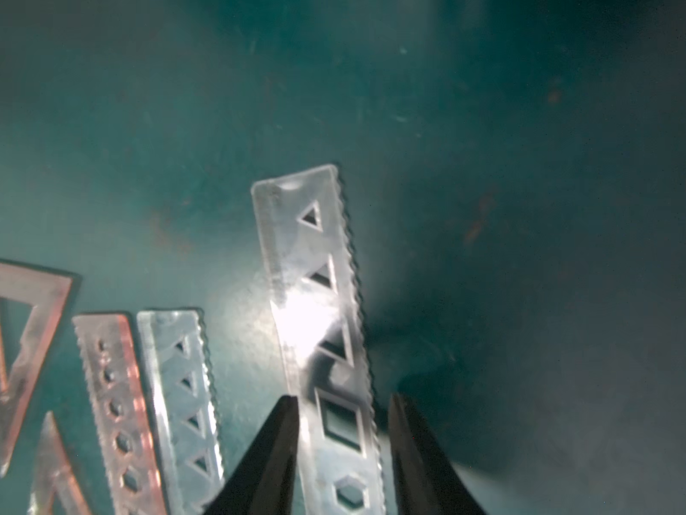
Query: I'd like to know which is nearer the camera: the point at column 83, row 94 or the point at column 556, row 282.
Result: The point at column 556, row 282
Query: Could you estimate how far the point at column 555, row 483 is from the camera? I need it in cm.
Result: 9.4 centimetres
Query: distance camera the point at column 634, row 391
I need it in cm.
Result: 8.5 centimetres
Query: Taking the point at column 539, row 53 as the closer one, how much farther is the point at column 245, row 361? I need it in cm.
Result: 3.4 centimetres
Query: is the camera less than 4.5 centimetres away from the point at column 371, row 93
Result: No
Query: Kindly provide the distance between the point at column 245, row 361 and the point at column 539, row 53. I need it in cm.
Result: 13.2 centimetres
Query: How much distance lies between the point at column 556, row 282 and the point at column 555, row 483, point to point? I need it in cm.
Result: 6.0 centimetres
